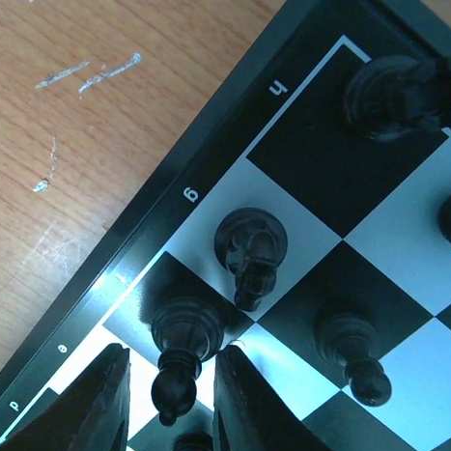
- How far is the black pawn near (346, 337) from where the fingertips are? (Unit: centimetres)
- It measures 4.3 centimetres.
